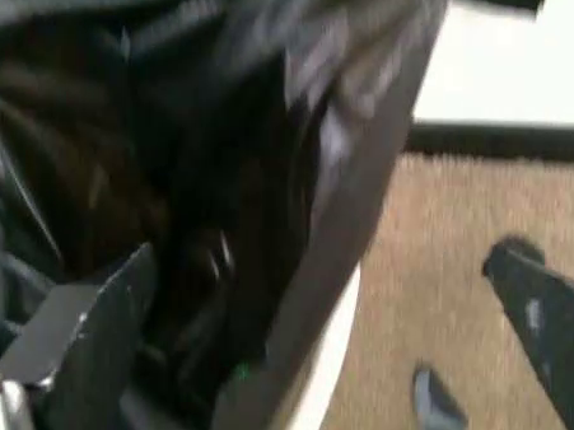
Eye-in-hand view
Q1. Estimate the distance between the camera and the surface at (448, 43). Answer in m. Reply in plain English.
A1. The depth is 0.483 m.

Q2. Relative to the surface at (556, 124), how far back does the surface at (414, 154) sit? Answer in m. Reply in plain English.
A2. 0.086 m farther.

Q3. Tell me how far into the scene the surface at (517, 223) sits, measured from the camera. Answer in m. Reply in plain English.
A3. It's 0.524 m away.

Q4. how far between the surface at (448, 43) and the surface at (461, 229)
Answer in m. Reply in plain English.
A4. About 0.175 m.

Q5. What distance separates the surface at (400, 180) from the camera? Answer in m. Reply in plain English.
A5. 0.593 m, roughly.

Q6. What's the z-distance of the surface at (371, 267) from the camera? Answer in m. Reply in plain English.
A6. The surface at (371, 267) sits about 0.551 m away.

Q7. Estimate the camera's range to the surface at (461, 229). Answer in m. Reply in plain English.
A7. The camera is 0.541 m from the surface at (461, 229).

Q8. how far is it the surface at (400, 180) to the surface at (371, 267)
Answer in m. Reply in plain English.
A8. It's about 0.110 m.

